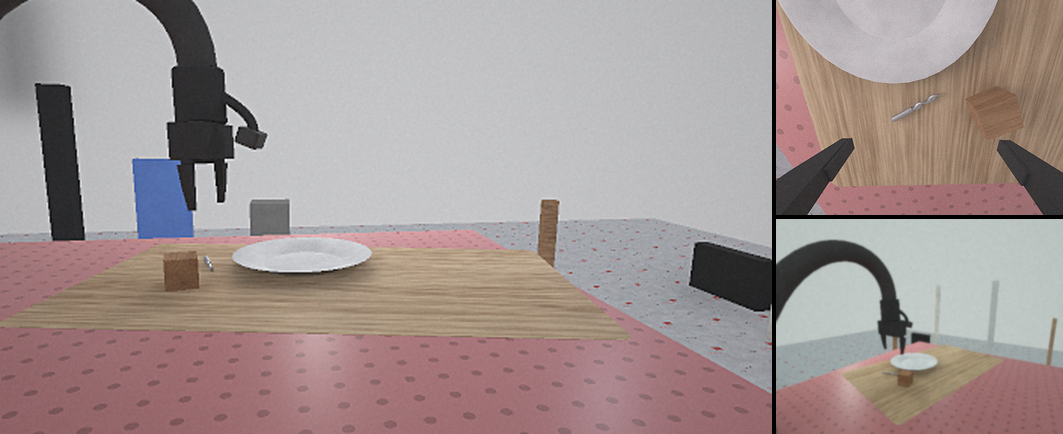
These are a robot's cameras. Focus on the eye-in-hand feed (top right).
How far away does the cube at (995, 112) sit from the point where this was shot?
About 5.8 inches
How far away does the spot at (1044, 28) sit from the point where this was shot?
About 6.2 inches
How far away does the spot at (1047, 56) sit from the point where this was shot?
About 6.5 inches
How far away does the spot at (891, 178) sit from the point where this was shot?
About 9.0 inches
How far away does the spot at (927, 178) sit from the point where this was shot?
About 9.1 inches
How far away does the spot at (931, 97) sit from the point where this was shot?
About 7.0 inches
